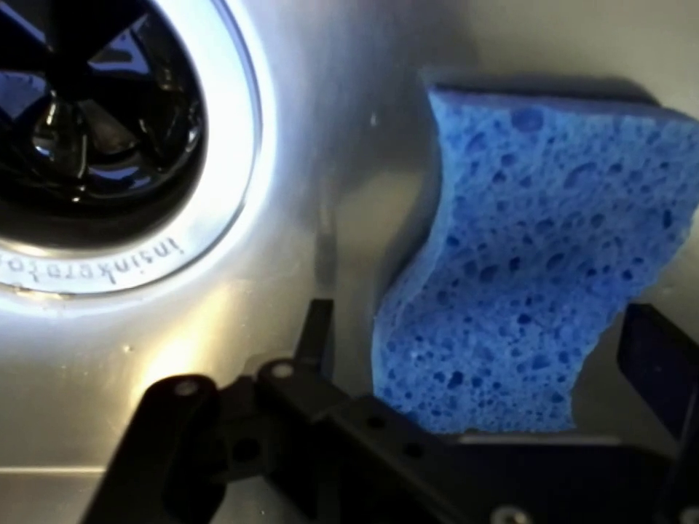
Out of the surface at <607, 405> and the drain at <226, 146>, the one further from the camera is the surface at <607, 405>.
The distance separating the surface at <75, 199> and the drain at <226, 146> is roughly 64mm.
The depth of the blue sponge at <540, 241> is 146mm.
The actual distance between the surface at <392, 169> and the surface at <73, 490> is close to 167mm.
